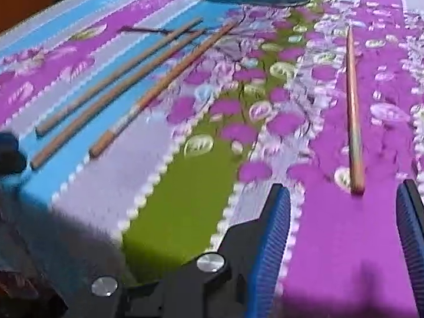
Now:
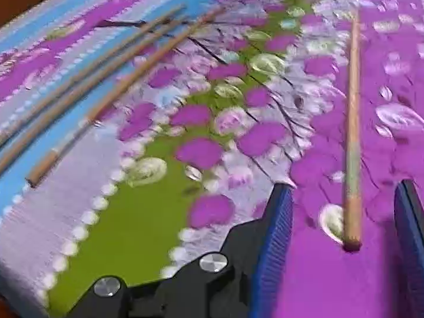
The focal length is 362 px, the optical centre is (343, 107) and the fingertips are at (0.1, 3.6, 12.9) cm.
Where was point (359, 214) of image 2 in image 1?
[362, 171]
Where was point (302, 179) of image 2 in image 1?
[318, 151]
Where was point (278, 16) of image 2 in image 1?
[285, 31]
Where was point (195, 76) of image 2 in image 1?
[224, 77]
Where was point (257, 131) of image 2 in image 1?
[281, 118]
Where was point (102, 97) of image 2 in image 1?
[147, 90]
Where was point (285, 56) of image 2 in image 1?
[296, 64]
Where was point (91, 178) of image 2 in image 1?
[150, 151]
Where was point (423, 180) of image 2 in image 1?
[406, 155]
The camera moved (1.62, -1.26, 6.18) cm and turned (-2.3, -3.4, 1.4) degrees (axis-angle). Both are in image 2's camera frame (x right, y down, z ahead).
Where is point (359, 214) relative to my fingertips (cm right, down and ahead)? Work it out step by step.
Match in image 1: (362, 171)
Lens distortion: small
With the camera's turn undone = (362, 171) rotated by (2.3, 3.4, -1.4) degrees = (385, 156)
Parallax in y = 156 − 214 = -58 px
Pixels from centre = 156 − 107 = 49 px
Depth = (focal length × move down − pixels from centre × move ahead) ÷ parallax = (362 × (-1.26) − 49 × 6.18) ÷ (-58) = (-456.12 − 302.82) ÷ (-58) = -758.94 ÷ (-58) = 13.1 cm
Right of the camera = (x − centre x) × depth ÷ focal length = (359 − 343) × 13.1 ÷ 362 = 0.6 cm
Down from the camera = (y − centre y) × depth ÷ focal length = (214 − 107) × 13.1 ÷ 362 = 3.9 cm
From the fingertips = (right, down, depth) − fingertips = (0.6, 3.9, 13.1) − (0.1, 3.6, 12.9) = (0.5, 0.3, 0.2) cm
Is that point where the fingertips would close? yes
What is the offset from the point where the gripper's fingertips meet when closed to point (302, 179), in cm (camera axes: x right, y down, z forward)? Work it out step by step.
Match in image 1: (318, 151)
Lens distortion: small
With the camera's turn undone = (318, 151) rotated by (2.3, 3.4, -1.4) degrees = (340, 137)
Parallax in y = 137 − 179 = -42 px
Pixels from centre = 137 − 107 = 30 px
Depth = (focal length × move down − pixels from centre × move ahead) ÷ parallax = (362 × (-1.26) − 30 × 6.18) ÷ (-42) = (-456.12 − 185.4) ÷ (-42) = -641.52 ÷ (-42) = 15.3 cm
Right of the camera = (x − centre x) × depth ÷ focal length = (302 − 343) × 15.3 ÷ 362 = -1.7 cm
Down from the camera = (y − centre y) × depth ÷ focal length = (179 − 107) × 15.3 ÷ 362 = 3.0 cm
From the fingertips = (right, down, depth) − fingertips = (-1.7, 3.0, 15.3) − (0.1, 3.6, 12.9) = (-1.8, -0.6, 2.4) cm
Is that point where the fingertips would close? no
